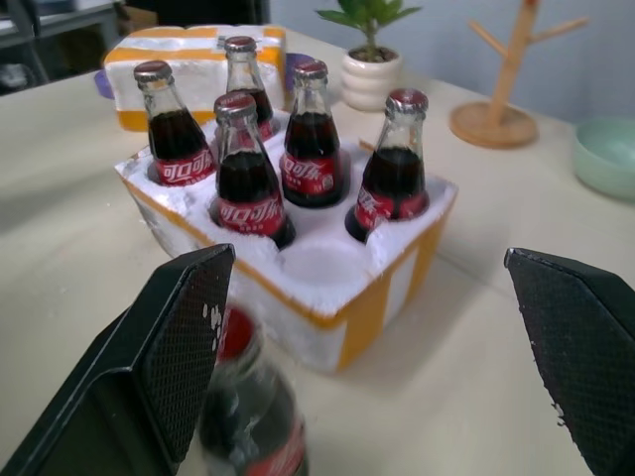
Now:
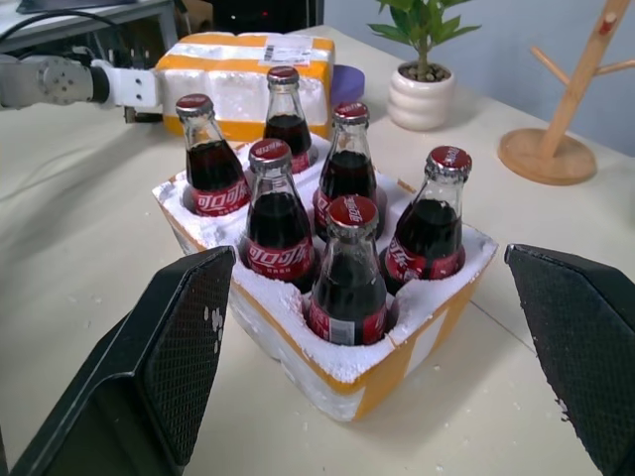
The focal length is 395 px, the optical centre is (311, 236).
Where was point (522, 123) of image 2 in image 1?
[468, 98]
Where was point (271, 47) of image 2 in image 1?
[222, 37]
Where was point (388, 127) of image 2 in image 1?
[343, 110]
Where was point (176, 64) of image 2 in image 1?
[126, 57]
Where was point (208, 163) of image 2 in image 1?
[171, 132]
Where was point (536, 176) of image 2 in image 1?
[485, 142]
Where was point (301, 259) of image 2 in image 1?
[272, 215]
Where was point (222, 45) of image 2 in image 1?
[173, 37]
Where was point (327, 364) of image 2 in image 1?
[309, 300]
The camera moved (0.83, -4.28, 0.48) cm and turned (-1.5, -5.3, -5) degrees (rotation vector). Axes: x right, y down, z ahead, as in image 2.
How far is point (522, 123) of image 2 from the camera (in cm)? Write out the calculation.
Same point in image 1: (468, 98)
Lens distortion: small
With the camera's turn undone = (468, 98) rotated by (1.5, 5.3, 5) degrees = (527, 97)
Disparity in y = 97 - 123 = -26 px
Pixels from centre = 97 - 236 = -139 px
Depth = (focal length * move down - pixels from centre * move ahead) / disparity = (395 * (-4.28) - (-139) * 0.48) / (-26) = (-1690.6 - (-66.72)) / (-26) = -1623.88 / (-26) = 62.5 cm
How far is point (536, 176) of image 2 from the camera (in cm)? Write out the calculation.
Same point in image 1: (485, 142)
Lens distortion: small
With the camera's turn undone = (485, 142) rotated by (1.5, 5.3, 5) degrees = (540, 144)
Disparity in y = 144 - 176 = -32 px
Pixels from centre = 144 - 236 = -92 px
Depth = (focal length * move down - pixels from centre * move ahead) / disparity = (395 * (-4.28) - (-92) * 0.48) / (-32) = (-1690.6 - (-44.16)) / (-32) = -1646.44 / (-32) = 51.5 cm
